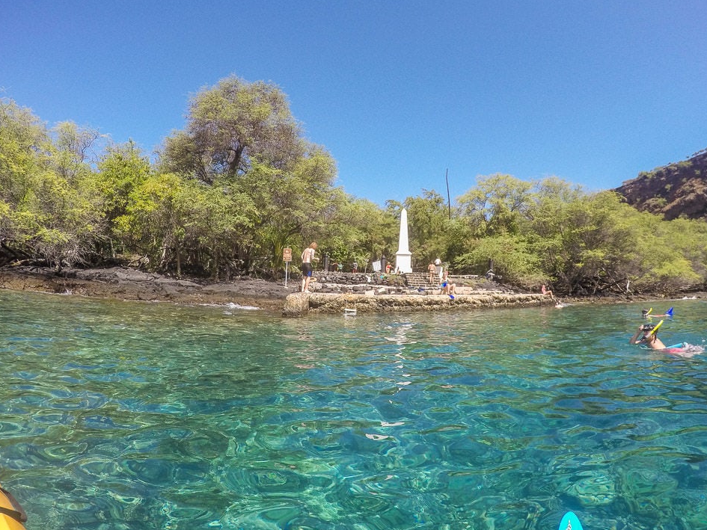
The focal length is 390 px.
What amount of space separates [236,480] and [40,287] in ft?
66.6

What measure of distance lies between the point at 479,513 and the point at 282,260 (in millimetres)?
28204

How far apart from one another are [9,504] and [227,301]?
666 inches

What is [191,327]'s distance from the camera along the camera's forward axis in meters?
10.7

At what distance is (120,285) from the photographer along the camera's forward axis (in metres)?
19.4

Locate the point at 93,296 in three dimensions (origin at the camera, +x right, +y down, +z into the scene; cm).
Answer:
(-1153, 139, 1768)

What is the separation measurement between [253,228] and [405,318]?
13.7m

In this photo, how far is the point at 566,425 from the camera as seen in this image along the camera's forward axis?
415 centimetres

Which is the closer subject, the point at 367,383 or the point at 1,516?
the point at 1,516

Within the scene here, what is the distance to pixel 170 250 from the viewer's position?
27.2 metres

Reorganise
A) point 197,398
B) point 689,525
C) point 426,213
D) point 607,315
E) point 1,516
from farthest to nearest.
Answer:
point 426,213, point 607,315, point 197,398, point 689,525, point 1,516

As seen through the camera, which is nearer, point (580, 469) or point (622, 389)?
point (580, 469)

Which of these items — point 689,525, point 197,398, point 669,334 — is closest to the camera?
point 689,525

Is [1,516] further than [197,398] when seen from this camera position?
No

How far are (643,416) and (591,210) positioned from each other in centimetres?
3098

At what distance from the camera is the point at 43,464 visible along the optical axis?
10.3ft

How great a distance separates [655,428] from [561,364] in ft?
10.9

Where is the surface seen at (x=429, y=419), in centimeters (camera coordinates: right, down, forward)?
(85, 171, 431)

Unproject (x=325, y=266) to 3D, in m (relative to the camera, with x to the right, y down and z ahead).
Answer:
(-2.04, 0.10, 29.05)

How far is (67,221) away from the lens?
20.3 meters

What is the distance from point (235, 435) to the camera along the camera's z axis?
3.87 m

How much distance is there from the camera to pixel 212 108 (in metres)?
25.1

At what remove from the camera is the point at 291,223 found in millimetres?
25405
